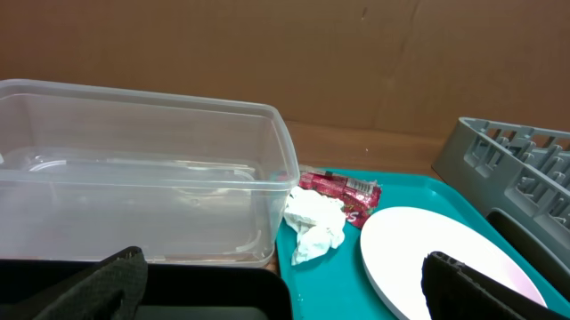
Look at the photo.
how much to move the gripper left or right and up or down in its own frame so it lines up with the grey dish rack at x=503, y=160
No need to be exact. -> right 31cm, down 11cm
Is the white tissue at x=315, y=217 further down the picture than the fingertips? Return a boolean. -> false
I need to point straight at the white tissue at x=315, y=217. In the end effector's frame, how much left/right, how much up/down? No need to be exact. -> right 3cm, down 12cm
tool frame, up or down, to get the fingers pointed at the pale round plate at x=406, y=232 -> down
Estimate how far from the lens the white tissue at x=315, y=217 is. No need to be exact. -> 32cm
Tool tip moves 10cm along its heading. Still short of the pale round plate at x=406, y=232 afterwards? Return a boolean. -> true
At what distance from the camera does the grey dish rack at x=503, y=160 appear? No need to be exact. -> 41cm
